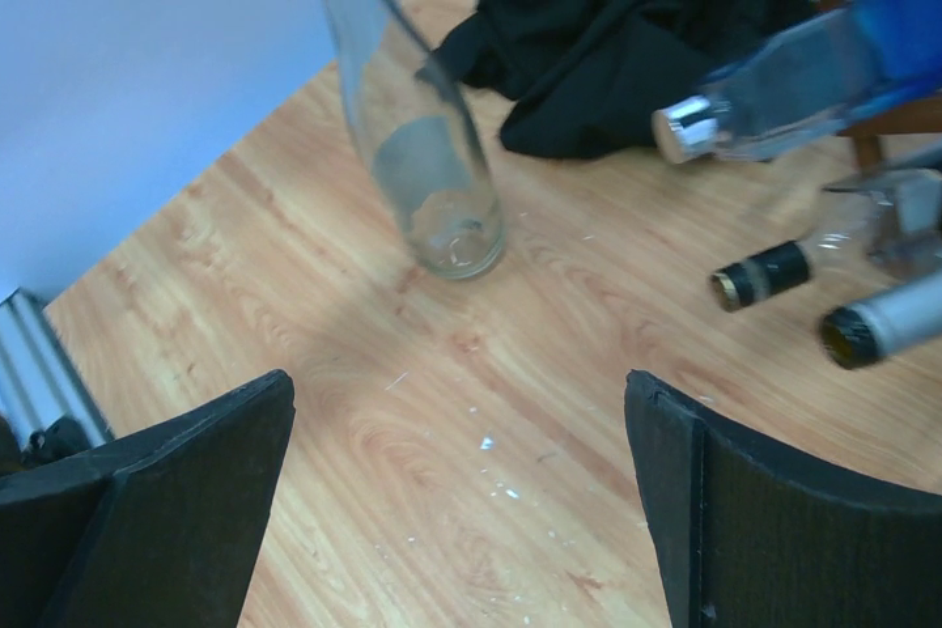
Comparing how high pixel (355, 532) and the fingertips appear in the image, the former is lower.
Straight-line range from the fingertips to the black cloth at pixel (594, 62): 43 centimeters.
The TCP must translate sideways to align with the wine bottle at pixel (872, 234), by 23 centimeters right.
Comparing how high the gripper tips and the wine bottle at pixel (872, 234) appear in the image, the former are lower.
